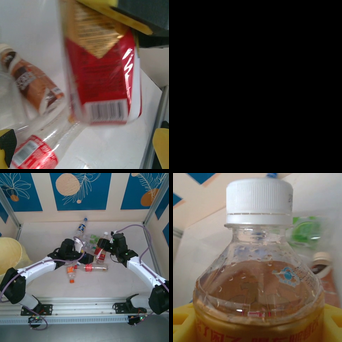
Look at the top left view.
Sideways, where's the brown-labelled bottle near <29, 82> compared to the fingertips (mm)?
92 mm to the left
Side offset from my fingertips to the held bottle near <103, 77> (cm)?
1.4 cm to the right
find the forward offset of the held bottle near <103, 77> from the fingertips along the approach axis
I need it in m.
0.028 m
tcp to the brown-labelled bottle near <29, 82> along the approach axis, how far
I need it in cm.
14.4 cm
